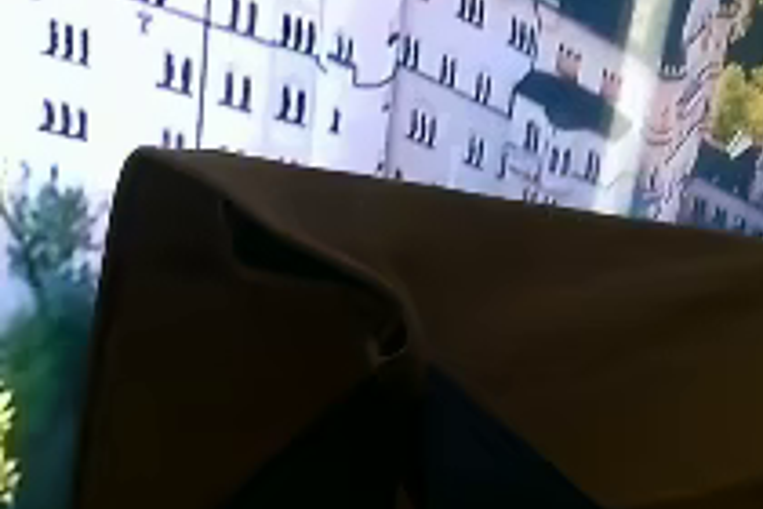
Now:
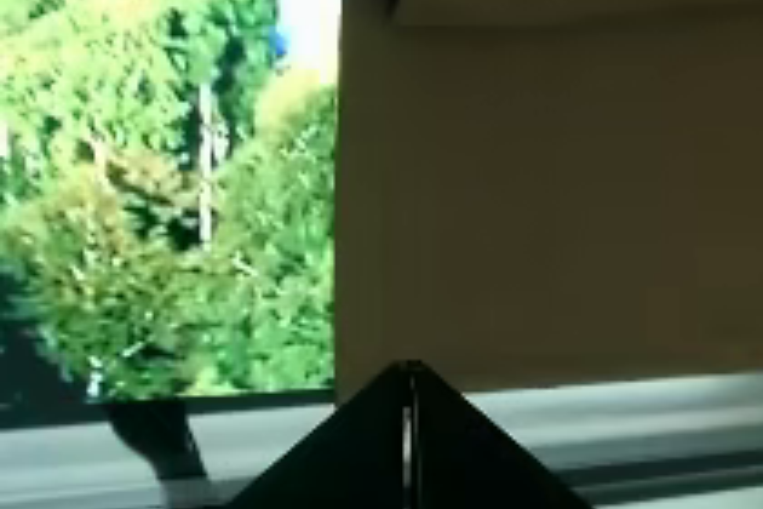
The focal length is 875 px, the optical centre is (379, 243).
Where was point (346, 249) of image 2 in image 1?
out of view
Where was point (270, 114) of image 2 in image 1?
out of view
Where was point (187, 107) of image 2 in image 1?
out of view
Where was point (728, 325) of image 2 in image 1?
out of view
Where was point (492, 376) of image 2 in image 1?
out of view
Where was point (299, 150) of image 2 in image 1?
out of view
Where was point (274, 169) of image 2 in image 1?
out of view
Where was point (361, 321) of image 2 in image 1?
out of view
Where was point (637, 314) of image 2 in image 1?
out of view
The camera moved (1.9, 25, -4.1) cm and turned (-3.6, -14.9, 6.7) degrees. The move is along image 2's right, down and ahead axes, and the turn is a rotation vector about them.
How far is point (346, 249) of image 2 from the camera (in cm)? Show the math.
Same point in image 1: out of view, so can't triangulate
Depth by eye ≈ 33.4 cm
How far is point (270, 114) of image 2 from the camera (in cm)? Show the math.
Same point in image 1: out of view, so can't triangulate
Depth by eye ≈ 32.1 cm
